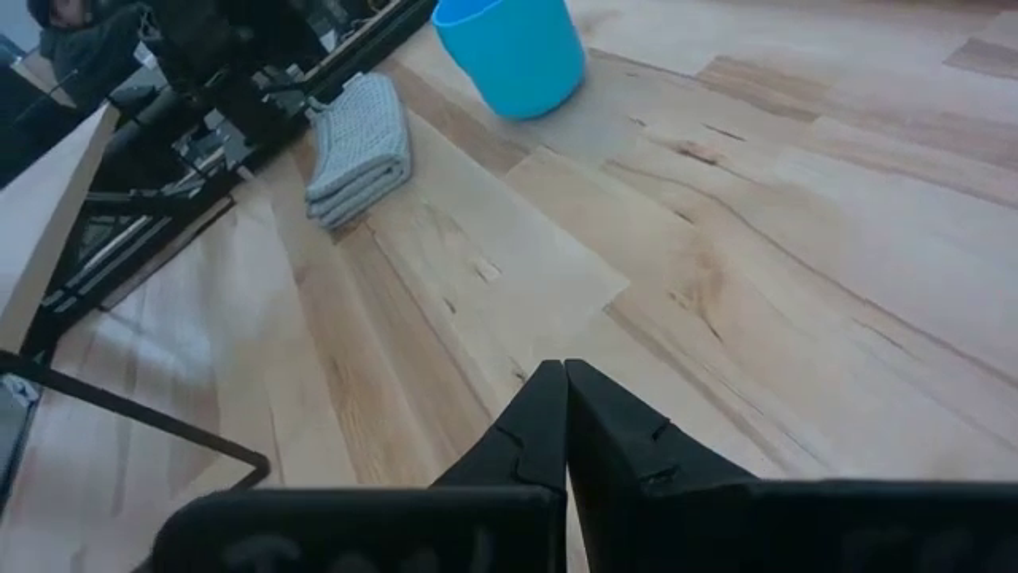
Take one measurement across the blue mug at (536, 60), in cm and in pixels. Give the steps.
Real span ≈ 9.2 cm
Endpoints: (455, 60), (584, 60)
Span in the image = 584 - 455 = 129 px
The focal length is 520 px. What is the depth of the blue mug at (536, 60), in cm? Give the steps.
Depth = focal length * real span / span in the image = 520 * 9.2 / 129 = 37.1 cm
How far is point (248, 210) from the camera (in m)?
0.573
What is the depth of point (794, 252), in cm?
22.9
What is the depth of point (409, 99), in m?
0.534
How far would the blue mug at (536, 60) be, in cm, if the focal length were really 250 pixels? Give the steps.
Depth = focal length * real span / span in the image = 250 * 9.2 / 129 = 17.8 cm
